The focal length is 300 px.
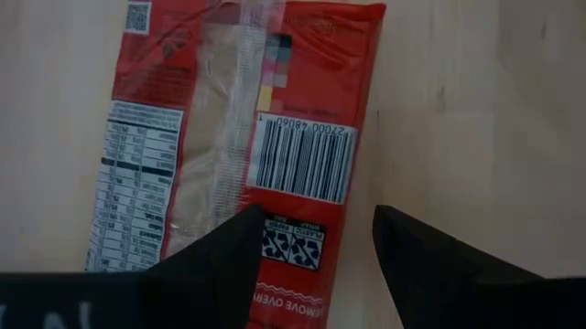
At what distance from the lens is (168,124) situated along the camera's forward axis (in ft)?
0.38

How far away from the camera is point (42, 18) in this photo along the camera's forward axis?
0.14 meters

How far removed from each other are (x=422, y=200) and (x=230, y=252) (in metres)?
0.08

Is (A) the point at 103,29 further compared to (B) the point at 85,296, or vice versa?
(A) the point at 103,29

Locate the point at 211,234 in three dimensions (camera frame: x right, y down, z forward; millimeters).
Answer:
(-22, 18, 78)

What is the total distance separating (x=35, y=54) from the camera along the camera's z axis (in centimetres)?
13.6

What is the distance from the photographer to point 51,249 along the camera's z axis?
133 mm

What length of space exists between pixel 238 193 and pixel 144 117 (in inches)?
1.95

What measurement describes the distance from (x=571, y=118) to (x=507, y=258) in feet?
0.19

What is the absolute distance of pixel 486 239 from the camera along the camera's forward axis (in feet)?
0.37

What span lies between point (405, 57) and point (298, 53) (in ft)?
0.14

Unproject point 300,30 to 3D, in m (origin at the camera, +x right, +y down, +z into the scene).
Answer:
(0.002, -0.051, 0.110)

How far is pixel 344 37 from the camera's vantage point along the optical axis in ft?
0.36

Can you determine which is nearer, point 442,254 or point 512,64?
point 442,254

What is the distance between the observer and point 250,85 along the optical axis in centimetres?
11.2

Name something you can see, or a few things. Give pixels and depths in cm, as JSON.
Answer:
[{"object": "red popcorn packet", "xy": [302, 164], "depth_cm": 10.9}]

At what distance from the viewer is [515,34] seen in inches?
4.46
